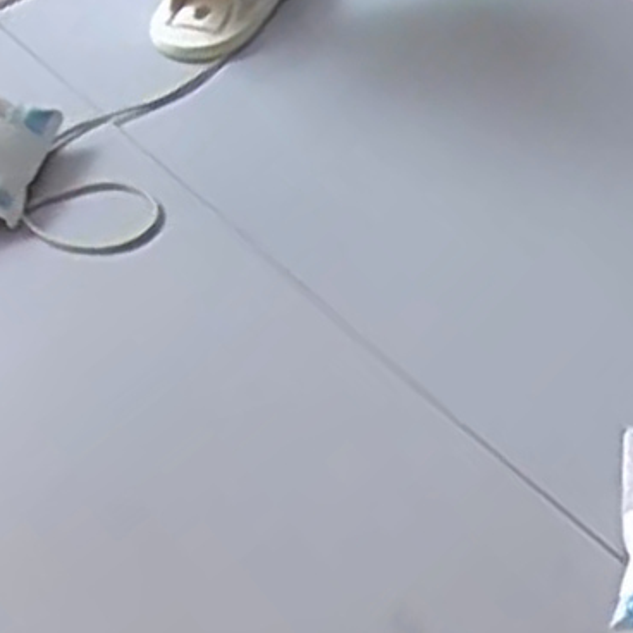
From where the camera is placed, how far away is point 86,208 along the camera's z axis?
0.851m

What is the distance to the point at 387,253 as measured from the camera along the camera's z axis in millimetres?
1086

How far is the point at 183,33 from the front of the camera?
3.196ft

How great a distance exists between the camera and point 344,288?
1091mm

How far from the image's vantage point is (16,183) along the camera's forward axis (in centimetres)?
85.7

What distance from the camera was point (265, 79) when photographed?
0.979 m

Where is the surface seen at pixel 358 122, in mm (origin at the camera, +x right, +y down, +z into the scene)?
(34, -159, 1023)

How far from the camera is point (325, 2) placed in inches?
38.34

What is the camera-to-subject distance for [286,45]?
0.974 m

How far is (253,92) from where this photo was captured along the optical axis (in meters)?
0.981
